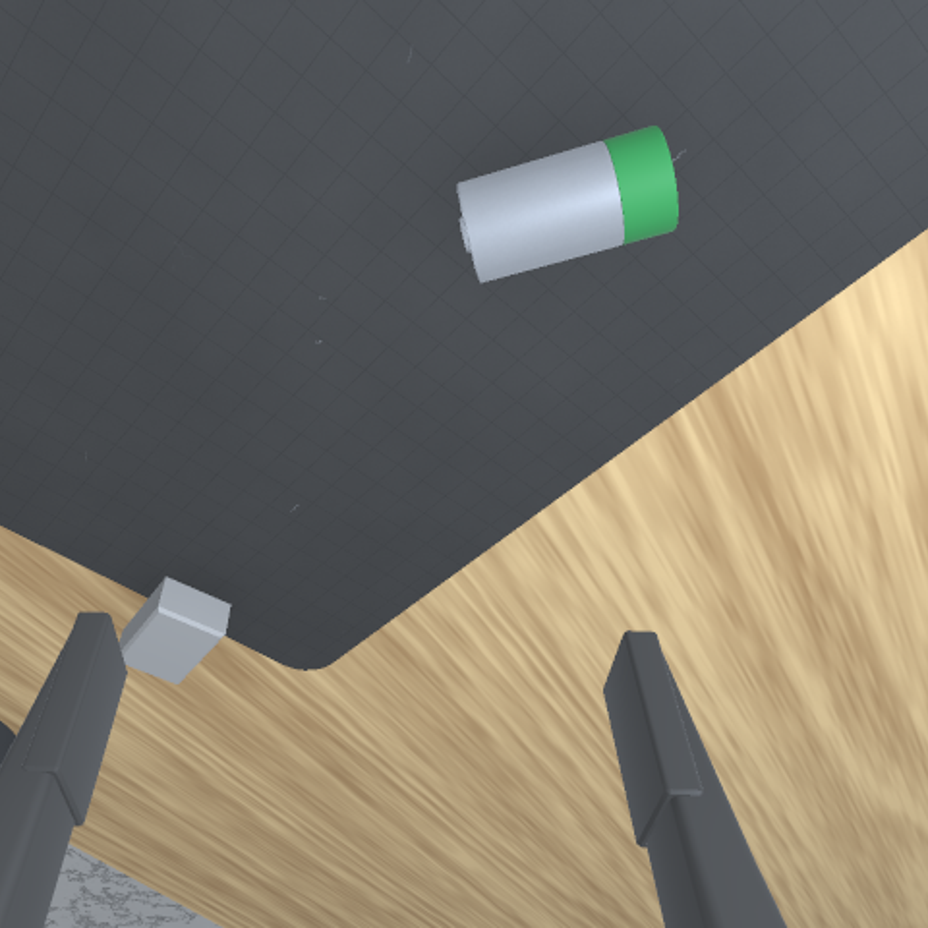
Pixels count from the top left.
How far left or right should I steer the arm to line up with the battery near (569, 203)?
0.046 m to the right
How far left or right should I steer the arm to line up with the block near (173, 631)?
0.077 m to the left
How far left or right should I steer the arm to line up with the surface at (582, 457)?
0.071 m to the right
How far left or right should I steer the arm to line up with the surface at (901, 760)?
0.261 m to the right
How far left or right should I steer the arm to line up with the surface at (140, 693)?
0.107 m to the left
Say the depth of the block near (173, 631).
0.317 m
